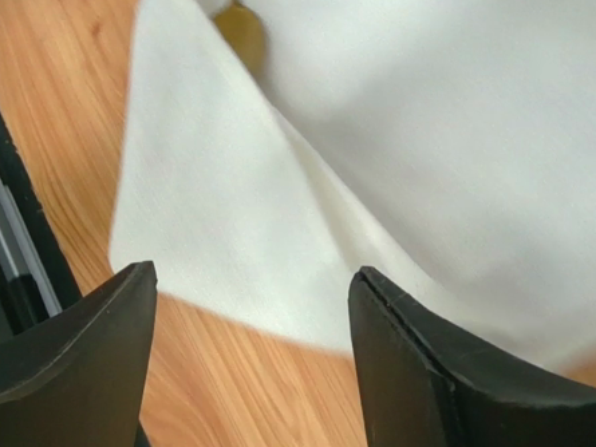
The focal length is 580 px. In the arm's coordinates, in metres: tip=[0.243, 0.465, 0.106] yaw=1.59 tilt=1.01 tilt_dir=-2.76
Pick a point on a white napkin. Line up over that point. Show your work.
White napkin: at (529, 133)
Going straight down, the gripper lands at: (366, 260)
Error right in the image: about 0.060 m
Error up in the image: about 0.045 m
Image right, in the arm's axes = (cos(yaw), sin(yaw)) = (cos(1.59), sin(1.59)) = (-0.019, 1.000)
Image up, in the arm's axes = (-sin(yaw), cos(yaw)) = (-1.000, -0.019)
Move = error right * image right + error up * image up = 0.060 * (-0.019, 1.000) + 0.045 * (-1.000, -0.019) = (-0.046, 0.059) m
Goal = tip + move = (0.243, 0.465) + (-0.046, 0.059) = (0.197, 0.524) m
Distance to move = sqrt((-0.046)^2 + 0.059^2) = 0.075 m
Lined up already (within 0.02 m)? 0.075 >= 0.02, so no
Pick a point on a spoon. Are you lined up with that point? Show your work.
Spoon: at (236, 20)
Going straight down, the gripper lands at: (366, 260)
Error right in the image: about -0.055 m
Error up in the image: about 0.104 m
Image right, in the arm's axes = (cos(yaw), sin(yaw)) = (cos(1.59), sin(1.59)) = (-0.019, 1.000)
Image up, in the arm's axes = (-sin(yaw), cos(yaw)) = (-1.000, -0.019)
Move = error right * image right + error up * image up = -0.055 * (-0.019, 1.000) + 0.104 * (-1.000, -0.019) = (-0.103, -0.057) m
Goal = tip + move = (0.243, 0.465) + (-0.103, -0.057) = (0.140, 0.408) m
Distance to move = sqrt((-0.103)^2 + (-0.057)^2) = 0.118 m
Lined up (within 0.02 m)? 0.118 >= 0.02, so no
